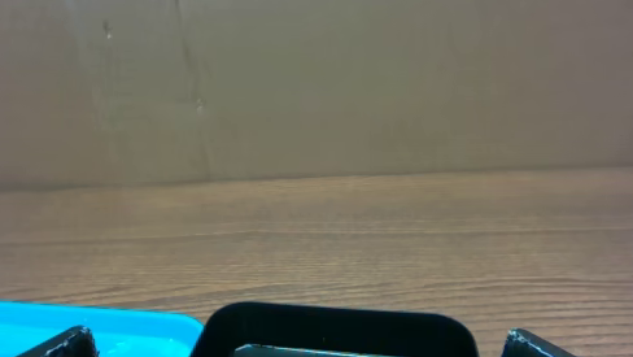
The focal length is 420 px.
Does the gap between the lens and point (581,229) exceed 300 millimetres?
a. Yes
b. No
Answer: a
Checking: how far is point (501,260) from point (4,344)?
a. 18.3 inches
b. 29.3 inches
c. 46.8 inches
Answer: a
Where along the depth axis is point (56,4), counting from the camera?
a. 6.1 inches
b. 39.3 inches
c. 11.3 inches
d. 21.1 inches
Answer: d
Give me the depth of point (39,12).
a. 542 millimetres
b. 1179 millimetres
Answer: a
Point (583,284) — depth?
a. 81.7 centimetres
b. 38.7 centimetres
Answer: b
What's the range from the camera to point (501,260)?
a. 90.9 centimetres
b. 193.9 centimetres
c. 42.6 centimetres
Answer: c
